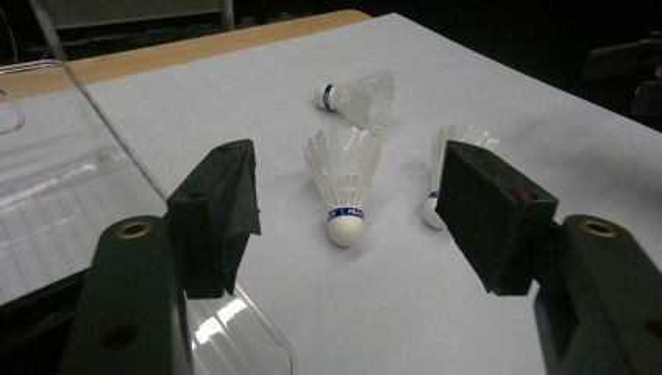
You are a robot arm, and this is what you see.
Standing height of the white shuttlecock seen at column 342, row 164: 2 inches
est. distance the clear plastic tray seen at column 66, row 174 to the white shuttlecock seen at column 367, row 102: 10 inches
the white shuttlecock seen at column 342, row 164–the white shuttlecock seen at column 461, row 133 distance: 4 inches
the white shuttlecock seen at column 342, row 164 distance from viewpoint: 9 inches
